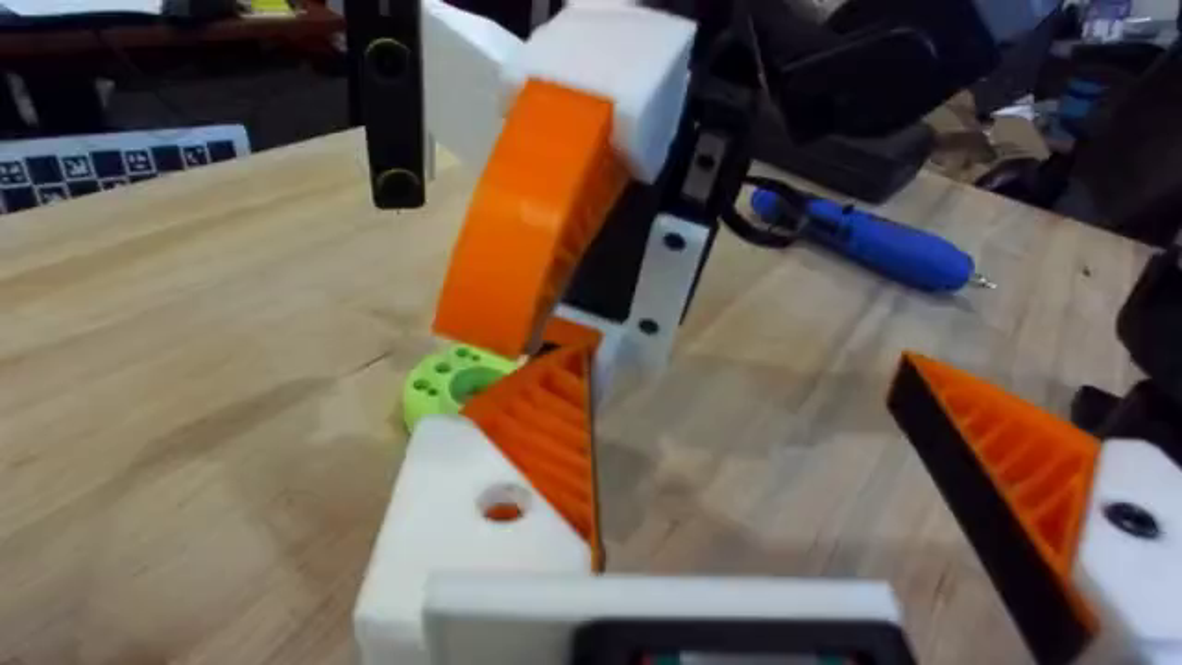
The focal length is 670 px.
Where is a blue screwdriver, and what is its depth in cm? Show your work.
Location: (905, 252)
Edges: (750, 200), (994, 285)
Size in the image = sqrt((994 - 750)^2 + (285 - 200)^2) = 258 px
Actual size ≈ 24.0 cm
Depth = focal length * actual size / size in the image = 670 * 24.0 / 258 = 62.3 cm
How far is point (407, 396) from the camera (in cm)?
37.8
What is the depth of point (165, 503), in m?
0.322
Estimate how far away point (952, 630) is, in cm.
32.7
